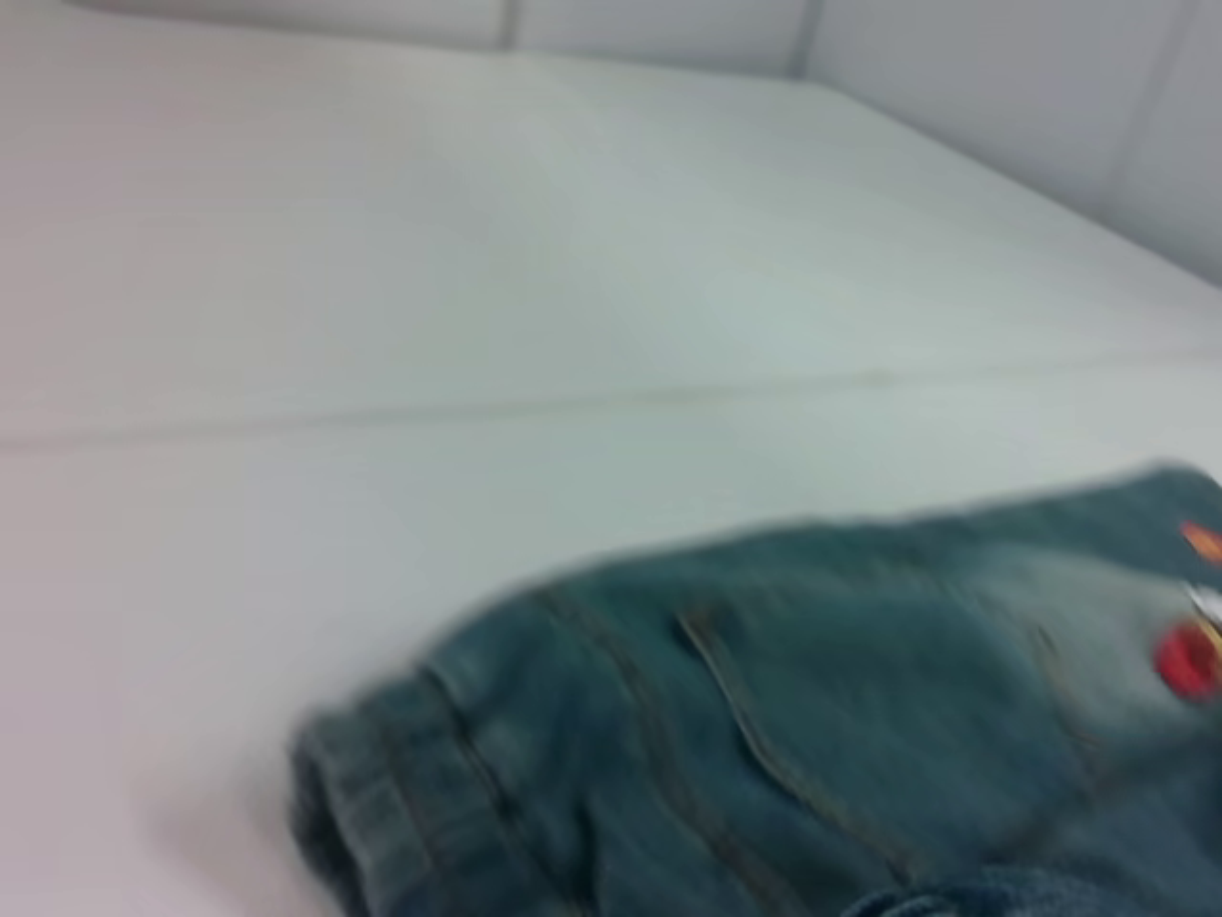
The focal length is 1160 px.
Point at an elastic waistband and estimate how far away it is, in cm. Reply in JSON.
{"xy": [401, 830], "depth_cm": 25.0}
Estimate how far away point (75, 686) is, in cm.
30.4
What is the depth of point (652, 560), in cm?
34.9
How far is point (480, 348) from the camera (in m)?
0.529
